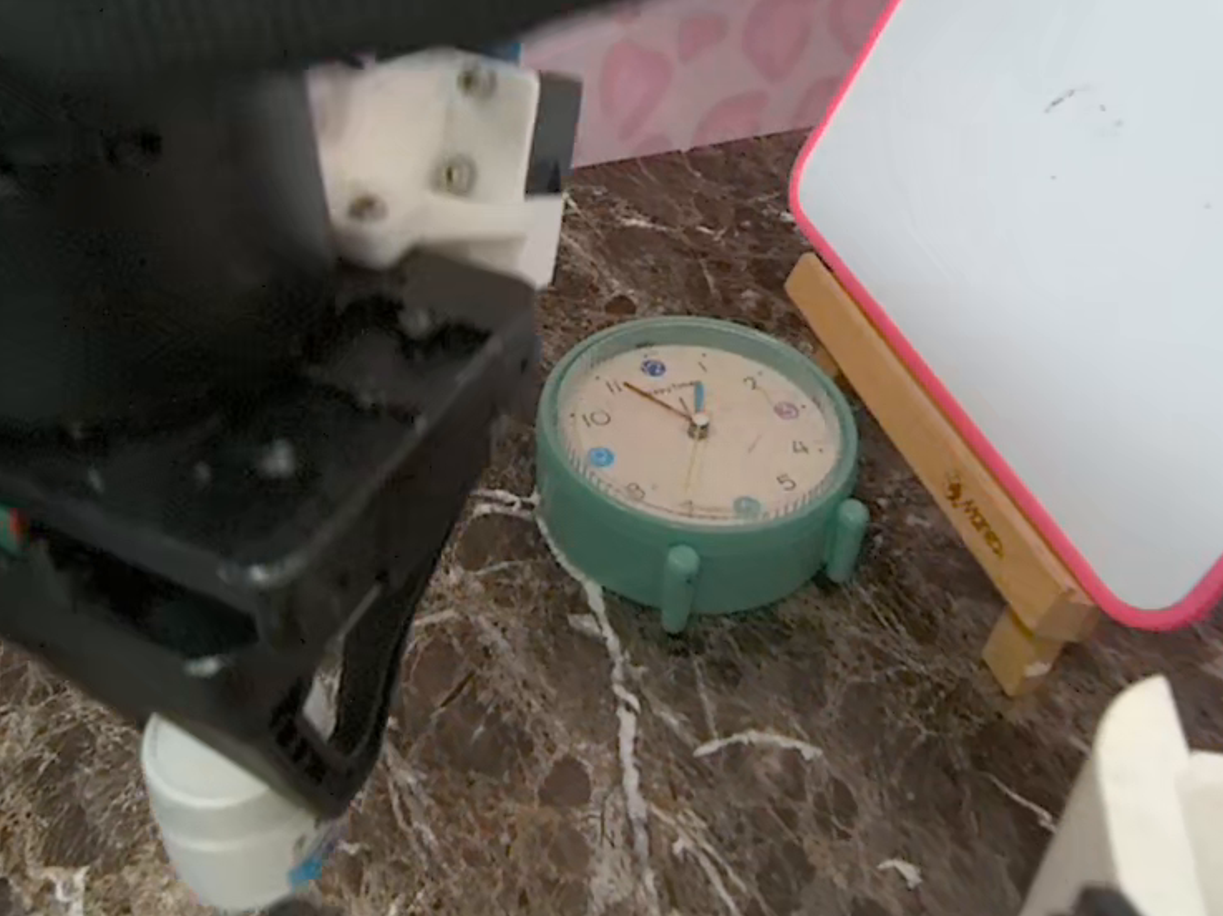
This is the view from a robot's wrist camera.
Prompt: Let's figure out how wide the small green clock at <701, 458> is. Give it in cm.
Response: Approximately 12.7 cm

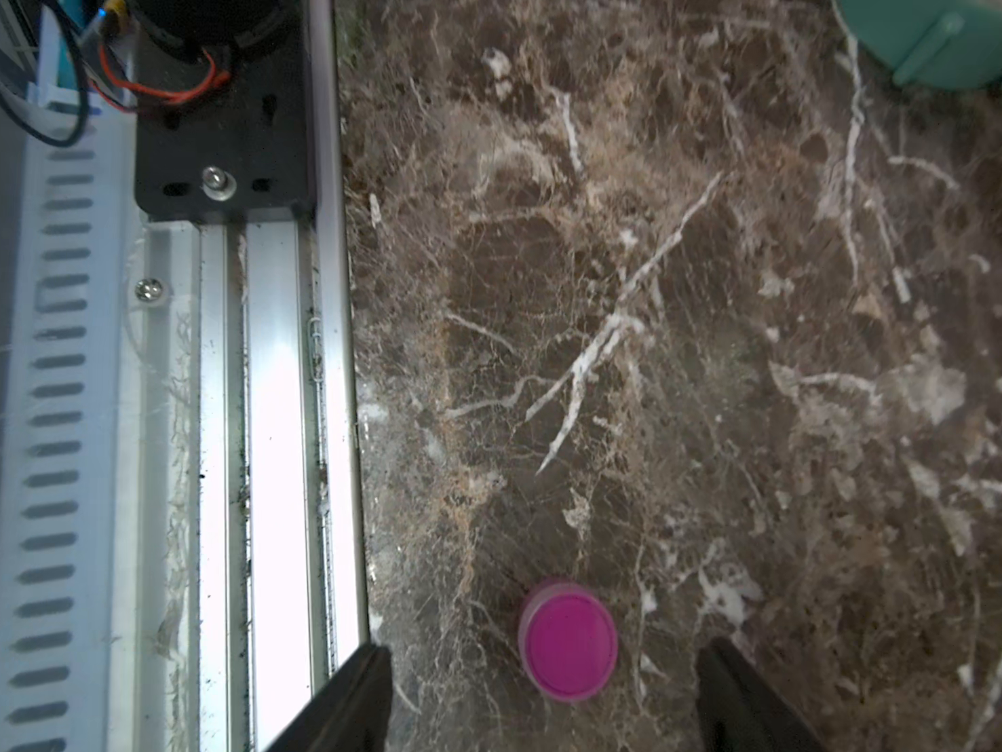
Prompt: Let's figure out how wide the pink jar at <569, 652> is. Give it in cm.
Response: Approximately 3.5 cm

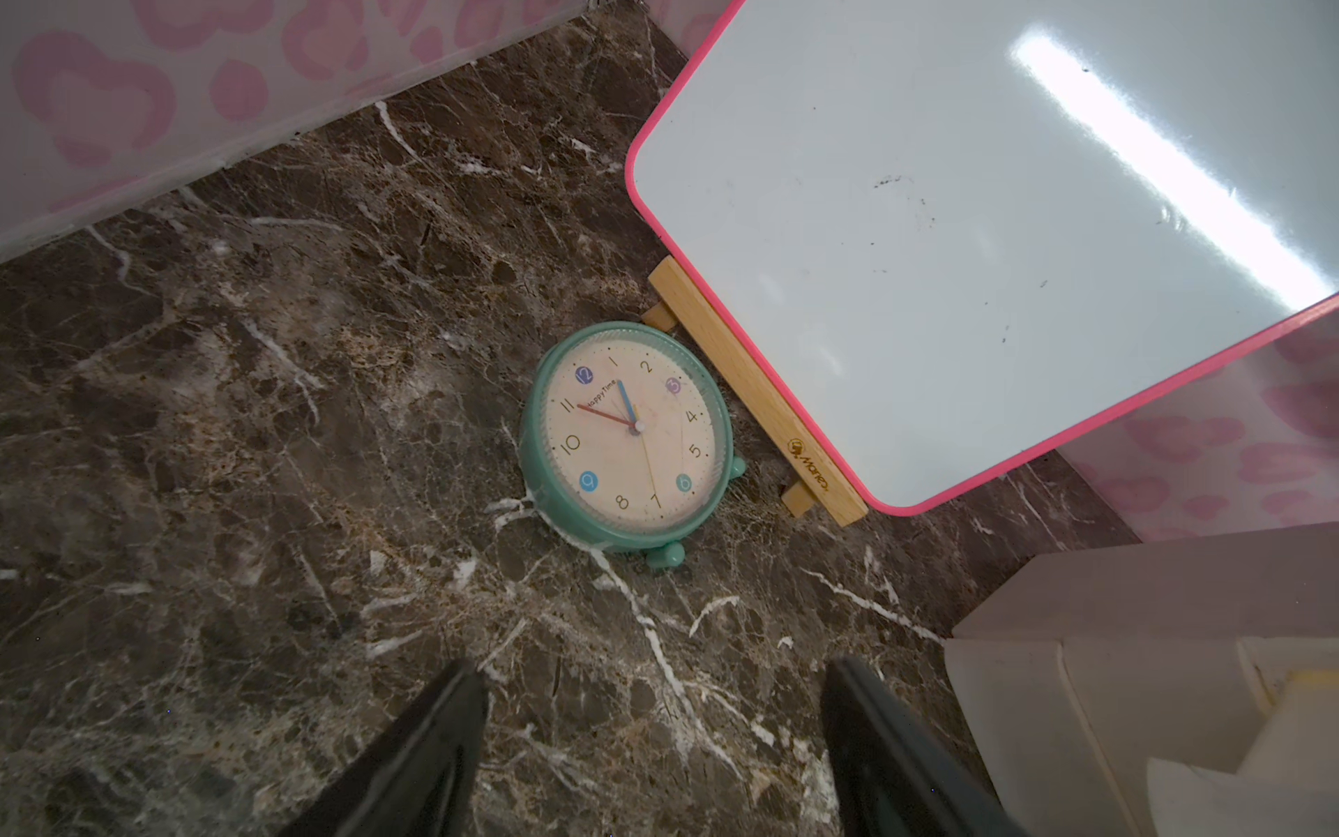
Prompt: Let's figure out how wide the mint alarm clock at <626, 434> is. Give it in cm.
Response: Approximately 12.0 cm

